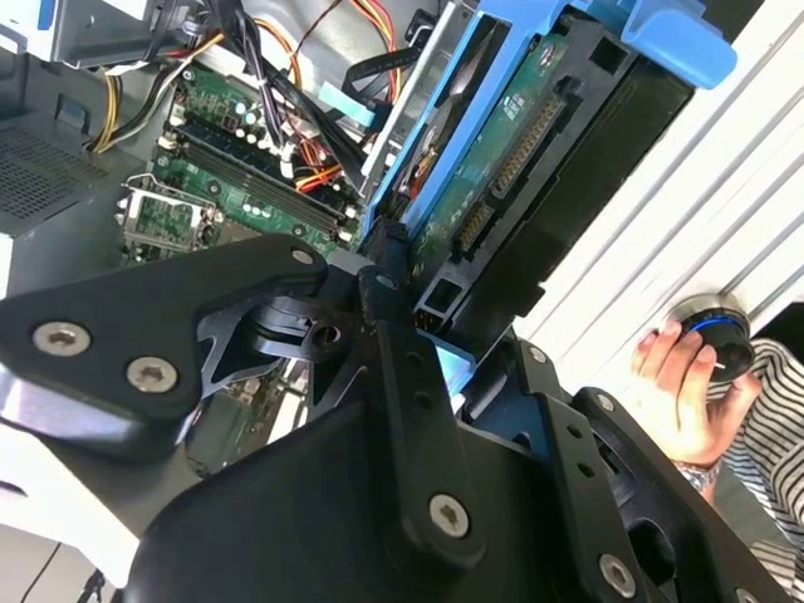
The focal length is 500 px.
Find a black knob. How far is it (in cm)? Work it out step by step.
Location: (716, 317)
Edge pixels: (696, 297), (744, 372)
Span in pixels = sqrt((744 - 696)^2 + (372 - 297)^2) = 89 px
Real span: about 7.3 cm
Distance from the camera = focal length * real span / span in pixels = 500 * 7.3 / 89 = 41.0 cm
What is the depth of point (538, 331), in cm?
47.3
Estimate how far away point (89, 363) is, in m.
0.062
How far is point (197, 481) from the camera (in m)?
0.066
